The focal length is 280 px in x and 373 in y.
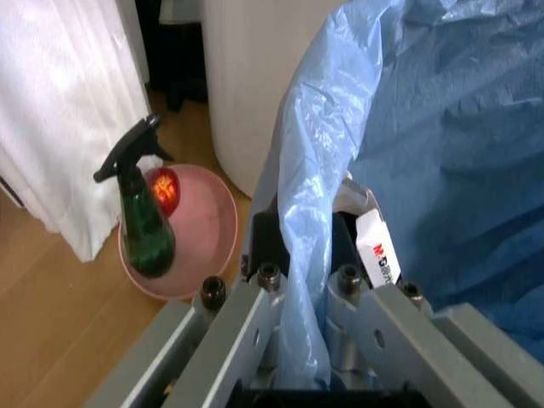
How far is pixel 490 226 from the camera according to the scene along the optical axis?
0.206 metres

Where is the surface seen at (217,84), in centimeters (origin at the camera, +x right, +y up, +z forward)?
(-9.1, 14.9, 45.5)

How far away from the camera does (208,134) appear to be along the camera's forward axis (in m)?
0.617

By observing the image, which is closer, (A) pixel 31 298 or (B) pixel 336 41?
(B) pixel 336 41

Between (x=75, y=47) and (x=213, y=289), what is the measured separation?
0.350m

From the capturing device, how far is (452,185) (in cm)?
21.1

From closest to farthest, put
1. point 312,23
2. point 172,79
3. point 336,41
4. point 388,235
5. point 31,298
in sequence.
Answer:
point 336,41
point 388,235
point 312,23
point 31,298
point 172,79

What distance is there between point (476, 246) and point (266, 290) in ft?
0.676

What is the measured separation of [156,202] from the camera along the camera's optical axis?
40.5 cm

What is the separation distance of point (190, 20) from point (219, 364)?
698 mm

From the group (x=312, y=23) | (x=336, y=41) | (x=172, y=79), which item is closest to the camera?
(x=336, y=41)

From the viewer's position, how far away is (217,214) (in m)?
0.527

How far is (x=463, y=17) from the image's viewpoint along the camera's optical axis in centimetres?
14.0

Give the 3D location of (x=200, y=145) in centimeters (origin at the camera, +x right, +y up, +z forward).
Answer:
(-15.9, 9.6, 60.3)

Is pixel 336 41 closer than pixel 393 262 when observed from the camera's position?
Yes

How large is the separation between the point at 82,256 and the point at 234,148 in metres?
0.286

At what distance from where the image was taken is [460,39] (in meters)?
0.156

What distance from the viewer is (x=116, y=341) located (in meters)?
0.425

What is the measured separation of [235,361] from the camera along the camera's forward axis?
6.8 cm

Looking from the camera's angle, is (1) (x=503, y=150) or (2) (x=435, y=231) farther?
(2) (x=435, y=231)

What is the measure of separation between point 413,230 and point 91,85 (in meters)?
0.401

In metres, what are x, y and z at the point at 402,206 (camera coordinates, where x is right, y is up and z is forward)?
(0.108, -0.002, 0.226)

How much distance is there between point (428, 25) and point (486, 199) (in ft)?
0.386
